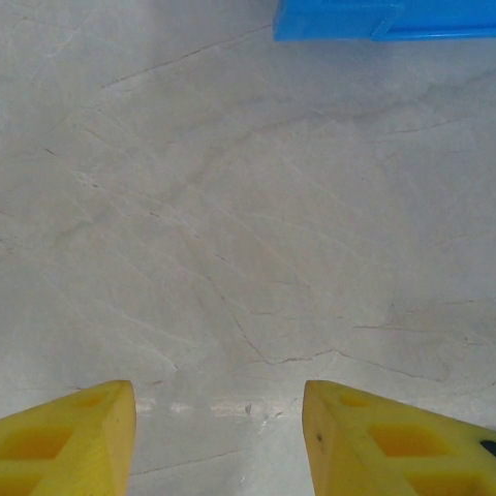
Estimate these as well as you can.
**What's the left-right, up-down, front-back correction to get the jaws on the blue tray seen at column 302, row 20?**
3.1 cm to the right; 8.3 cm up; 10.1 cm forward

